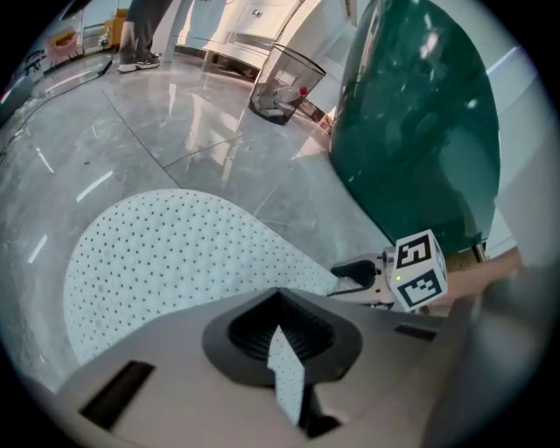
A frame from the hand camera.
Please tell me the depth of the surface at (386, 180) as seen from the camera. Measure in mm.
~392 mm
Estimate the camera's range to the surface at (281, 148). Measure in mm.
~383 mm
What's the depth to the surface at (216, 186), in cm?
~22.0 cm
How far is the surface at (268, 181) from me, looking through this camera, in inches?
~11.4 in
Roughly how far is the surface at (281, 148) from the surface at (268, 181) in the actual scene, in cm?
~17.5 cm
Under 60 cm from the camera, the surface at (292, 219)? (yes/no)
Yes
